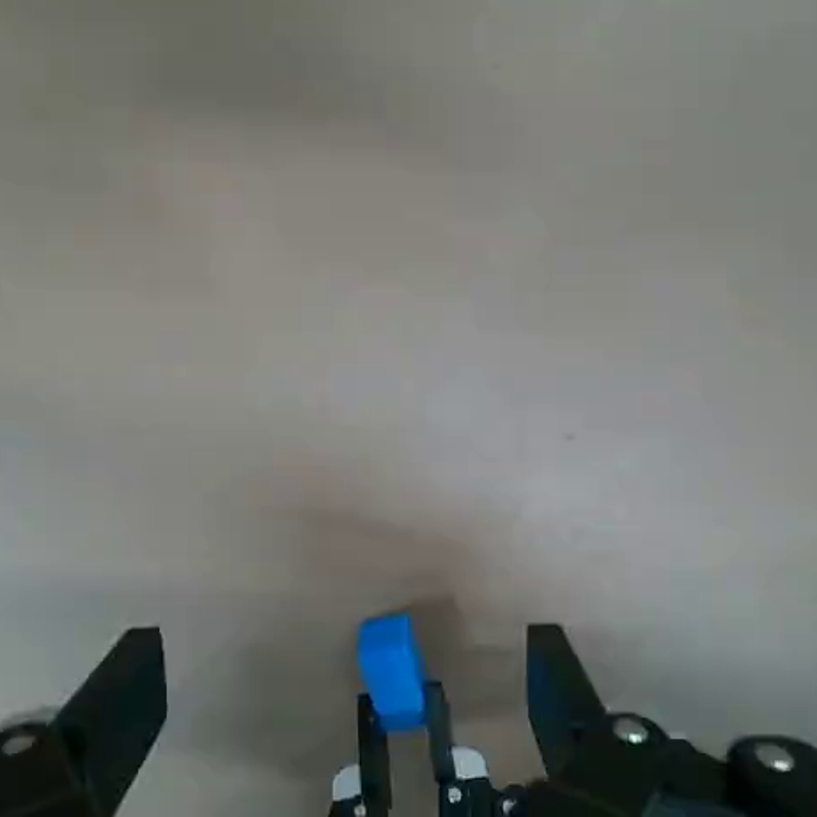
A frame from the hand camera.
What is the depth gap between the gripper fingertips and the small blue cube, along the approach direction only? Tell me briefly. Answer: Close to 8.6cm.
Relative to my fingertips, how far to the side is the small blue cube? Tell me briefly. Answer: Something like 1.0cm to the right.
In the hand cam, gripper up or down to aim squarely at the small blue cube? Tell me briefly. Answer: Down in the wrist-cam view.
